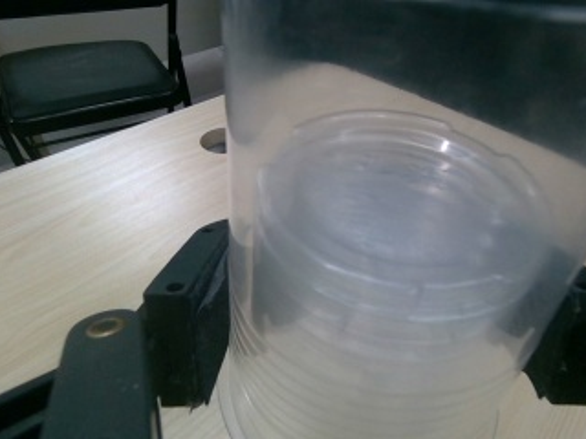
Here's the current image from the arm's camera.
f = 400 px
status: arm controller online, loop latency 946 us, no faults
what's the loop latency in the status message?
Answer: 946 us
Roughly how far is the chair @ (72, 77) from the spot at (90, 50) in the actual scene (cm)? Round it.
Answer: 17 centimeters
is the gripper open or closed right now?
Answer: open, around a clear container
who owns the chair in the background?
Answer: i can't tell who owns it from a photo.
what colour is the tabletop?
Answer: it's a light wood colour, kind of pale beige.
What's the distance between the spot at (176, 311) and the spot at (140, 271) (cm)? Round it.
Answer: 23 centimeters
